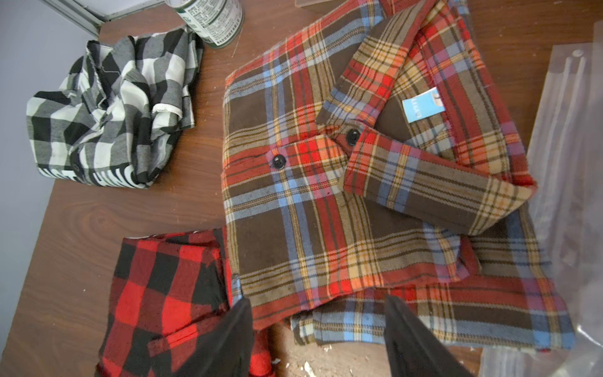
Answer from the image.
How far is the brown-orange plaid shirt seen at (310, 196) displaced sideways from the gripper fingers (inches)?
0.1 to the right
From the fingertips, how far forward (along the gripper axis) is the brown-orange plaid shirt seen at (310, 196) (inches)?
4.5
